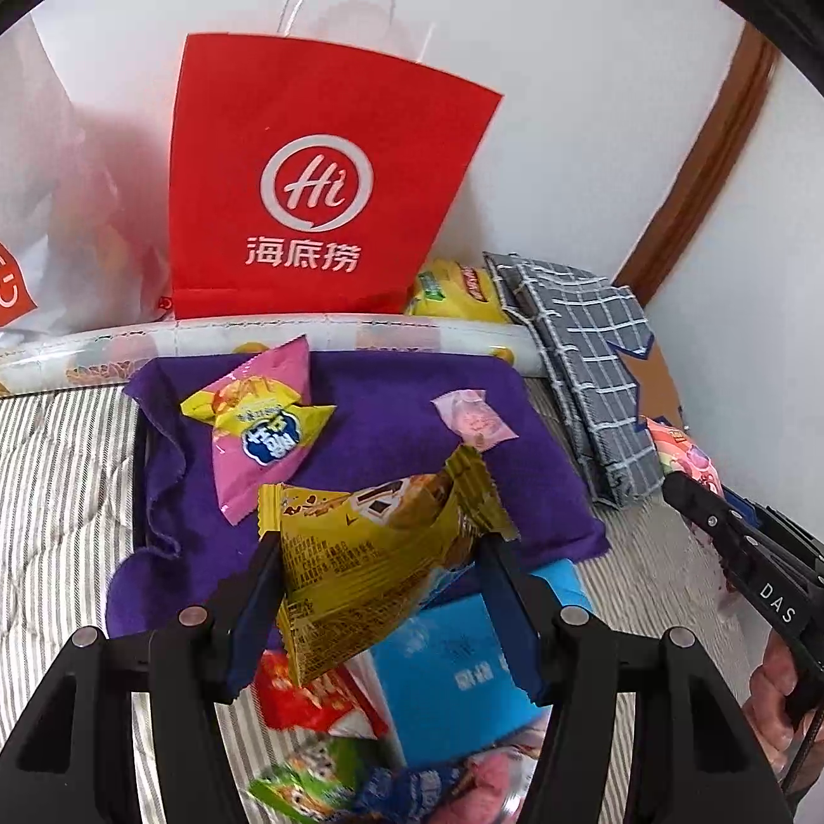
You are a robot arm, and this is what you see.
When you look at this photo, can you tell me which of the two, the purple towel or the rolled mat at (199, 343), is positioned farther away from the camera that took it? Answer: the purple towel
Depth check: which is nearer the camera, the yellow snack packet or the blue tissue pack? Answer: the yellow snack packet
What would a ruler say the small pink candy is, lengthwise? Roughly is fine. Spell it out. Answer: six centimetres
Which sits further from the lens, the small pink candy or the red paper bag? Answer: the small pink candy
